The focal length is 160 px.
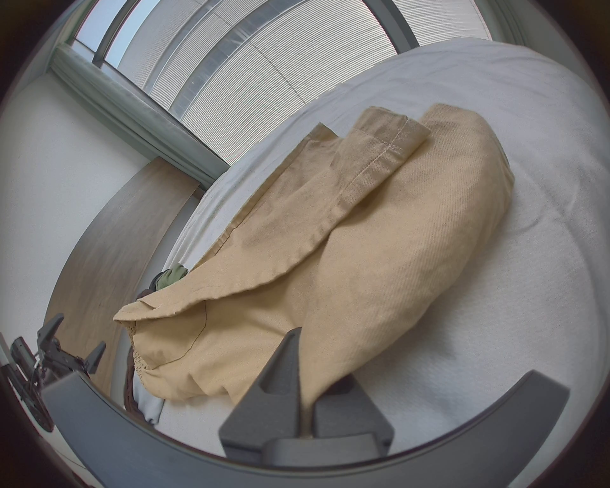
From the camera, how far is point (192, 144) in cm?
83.1

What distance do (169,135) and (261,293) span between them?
1246mm

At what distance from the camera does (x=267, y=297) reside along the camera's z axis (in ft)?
0.375

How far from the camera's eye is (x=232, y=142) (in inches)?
36.60

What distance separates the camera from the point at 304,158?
198mm

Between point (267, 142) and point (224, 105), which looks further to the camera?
point (224, 105)

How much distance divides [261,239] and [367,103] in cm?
29.1

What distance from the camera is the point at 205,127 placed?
32.79 inches

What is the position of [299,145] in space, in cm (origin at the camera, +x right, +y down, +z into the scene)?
(-0.6, -13.9, 21.0)

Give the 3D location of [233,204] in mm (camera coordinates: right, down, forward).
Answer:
(-159, -89, 347)

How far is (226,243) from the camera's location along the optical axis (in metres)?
0.248

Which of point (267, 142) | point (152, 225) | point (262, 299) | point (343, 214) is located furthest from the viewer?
point (152, 225)

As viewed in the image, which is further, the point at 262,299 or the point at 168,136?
the point at 168,136

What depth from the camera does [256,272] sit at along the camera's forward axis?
0.125 m

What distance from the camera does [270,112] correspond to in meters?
0.805

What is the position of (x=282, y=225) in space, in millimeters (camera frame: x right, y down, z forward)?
(-19, -16, 140)

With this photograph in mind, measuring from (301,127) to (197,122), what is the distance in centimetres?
95.6

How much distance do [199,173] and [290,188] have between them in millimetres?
1153

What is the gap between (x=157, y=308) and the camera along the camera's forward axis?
0.471ft

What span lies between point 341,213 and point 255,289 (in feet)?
0.276

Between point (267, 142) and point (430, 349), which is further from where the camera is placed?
point (267, 142)

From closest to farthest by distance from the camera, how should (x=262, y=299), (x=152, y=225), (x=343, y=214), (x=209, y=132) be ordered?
(x=343, y=214)
(x=262, y=299)
(x=152, y=225)
(x=209, y=132)

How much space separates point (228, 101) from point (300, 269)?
1.159m
